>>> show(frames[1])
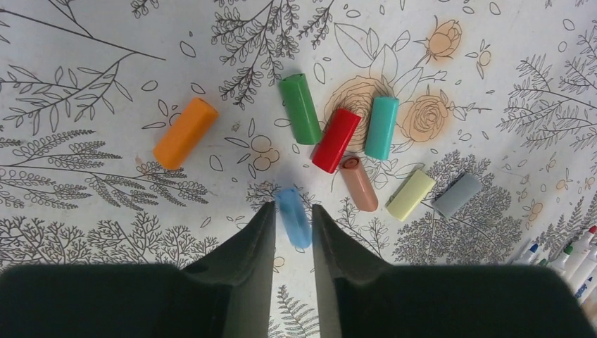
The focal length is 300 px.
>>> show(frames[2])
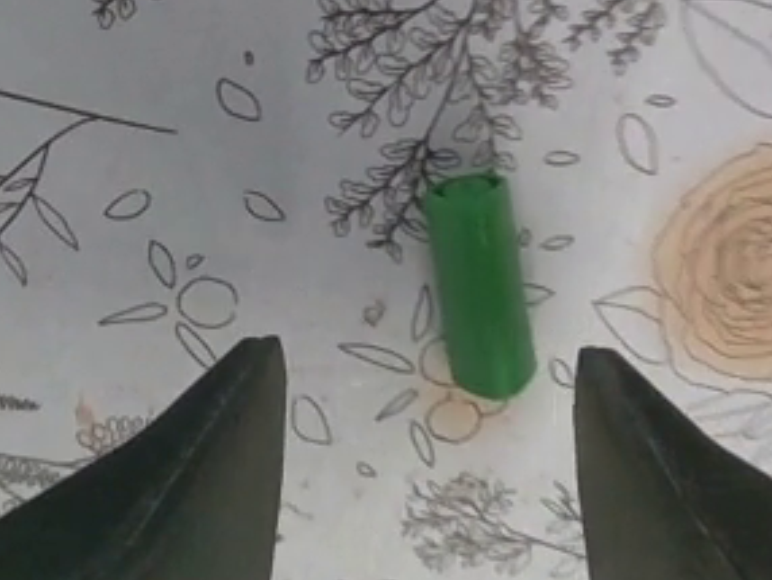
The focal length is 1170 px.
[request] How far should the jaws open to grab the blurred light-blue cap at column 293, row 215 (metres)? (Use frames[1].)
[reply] 0.012
